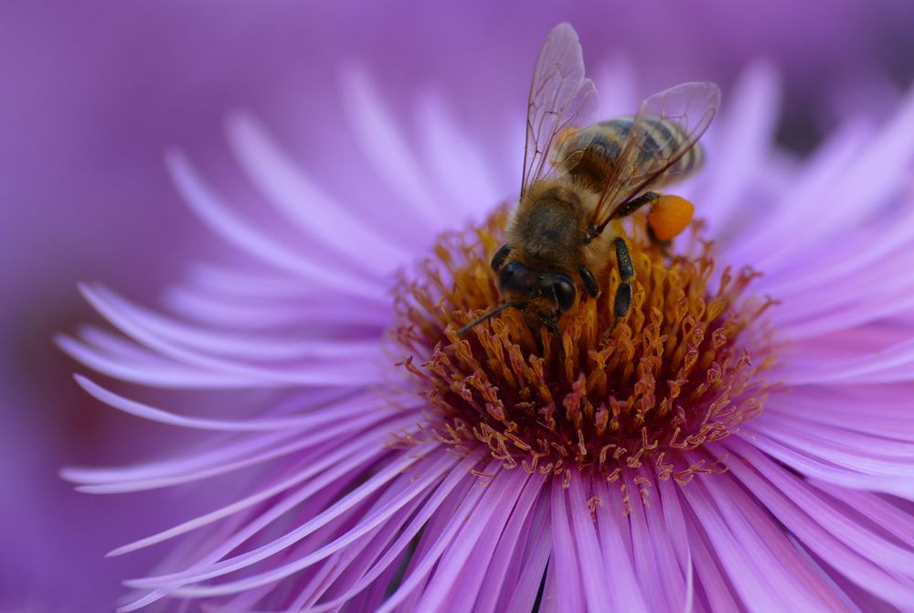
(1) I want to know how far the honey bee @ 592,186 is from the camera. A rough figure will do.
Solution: About 7 cm
